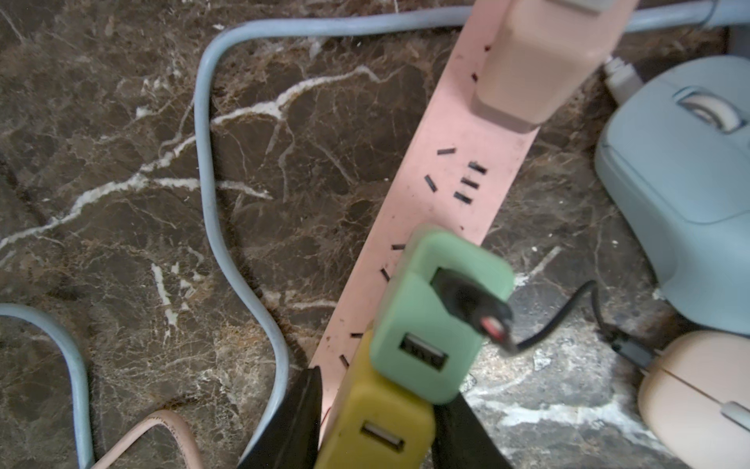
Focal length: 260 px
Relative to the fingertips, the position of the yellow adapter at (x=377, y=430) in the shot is lower.
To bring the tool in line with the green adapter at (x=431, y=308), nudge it right.
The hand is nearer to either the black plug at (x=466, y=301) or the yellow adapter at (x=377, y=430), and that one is the yellow adapter.
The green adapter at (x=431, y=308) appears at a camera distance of 6.6 cm.
